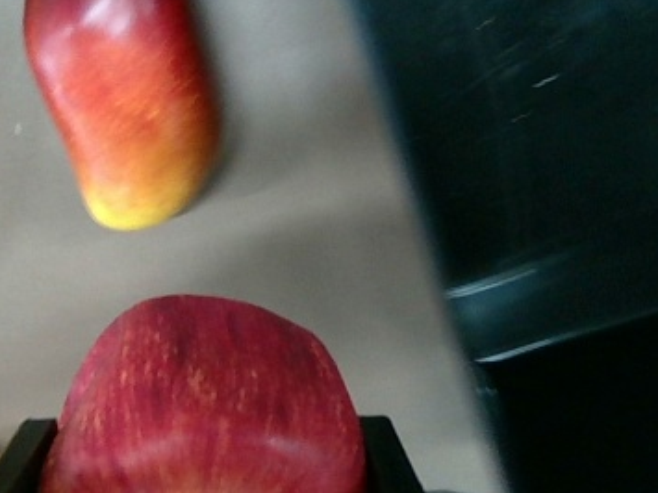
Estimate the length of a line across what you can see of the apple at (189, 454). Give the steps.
Real size ~ 5.7 cm
Edge pixels: (49, 454), (364, 454)
Size in pixels = 364 - 49 = 315 px
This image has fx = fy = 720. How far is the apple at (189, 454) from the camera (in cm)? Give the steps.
Distance = focal length * real size / size in pixels = 720 * 5.7 / 315 = 13.0 cm
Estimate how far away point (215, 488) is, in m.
0.120
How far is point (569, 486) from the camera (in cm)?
25.9
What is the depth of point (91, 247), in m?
0.315
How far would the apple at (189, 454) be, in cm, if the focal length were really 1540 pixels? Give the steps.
Distance = focal length * real size / size in pixels = 1540 * 5.7 / 315 = 27.9 cm
